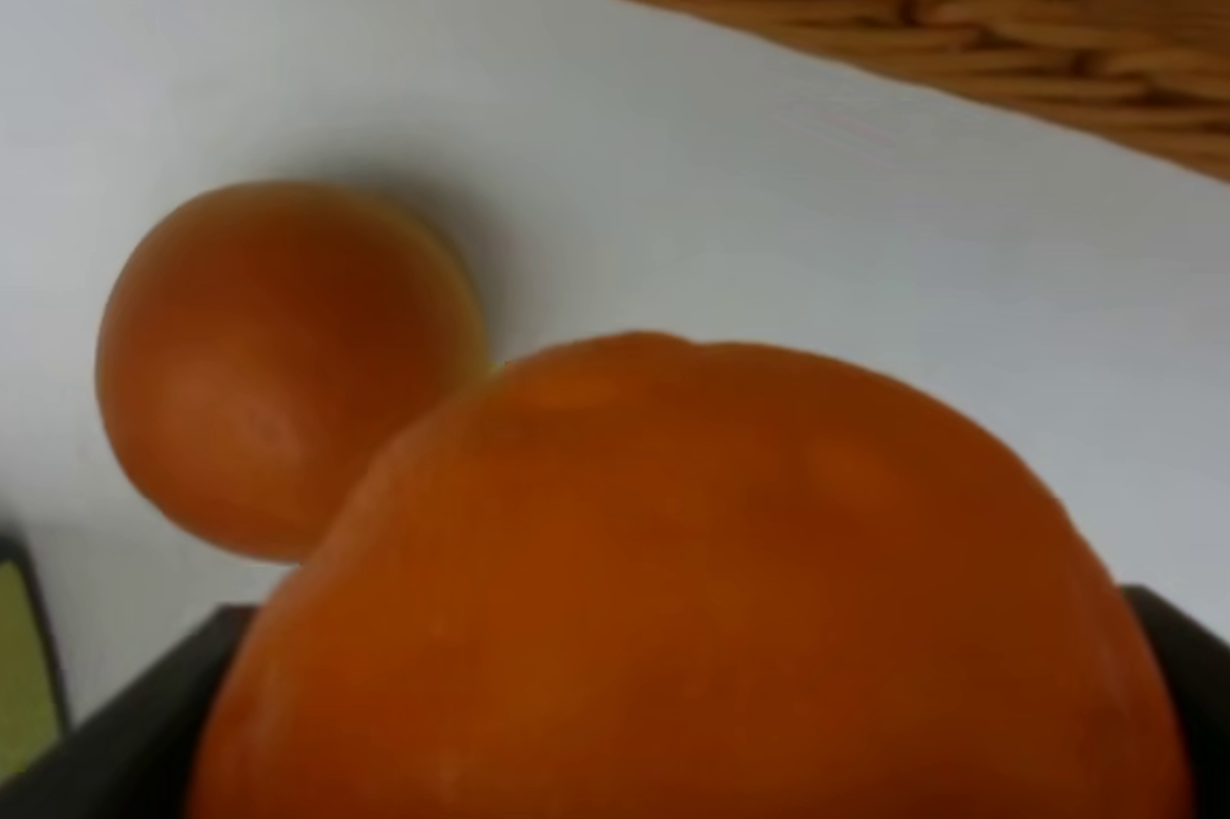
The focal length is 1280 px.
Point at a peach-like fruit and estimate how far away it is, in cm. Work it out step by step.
Position in the image: (281, 360)
Endpoints: (134, 487), (408, 213)
Span in pixels = √((408 - 134)² + (487 - 213)²) = 387 px
Actual span ≈ 6.5 cm
Depth = focal length × actual span / span in pixels = 1280 × 6.5 / 387 = 21.5 cm
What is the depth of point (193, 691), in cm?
11.3
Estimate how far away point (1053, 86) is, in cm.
18.1
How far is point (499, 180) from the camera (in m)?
0.25
